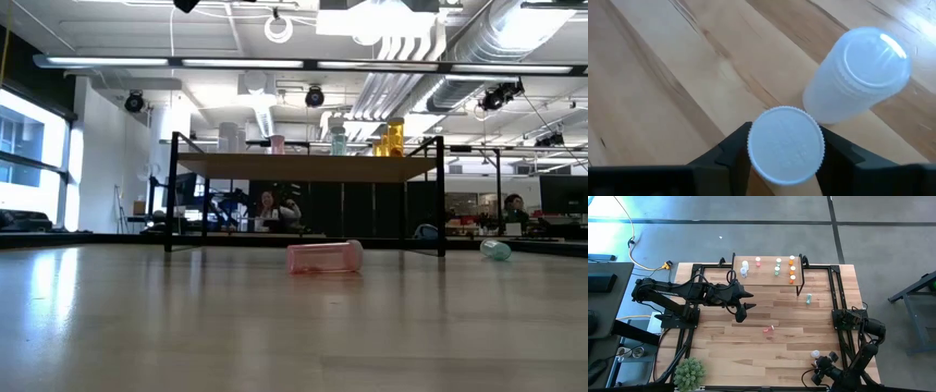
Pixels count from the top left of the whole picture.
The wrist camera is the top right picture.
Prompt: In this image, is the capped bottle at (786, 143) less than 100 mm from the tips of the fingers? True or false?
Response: True

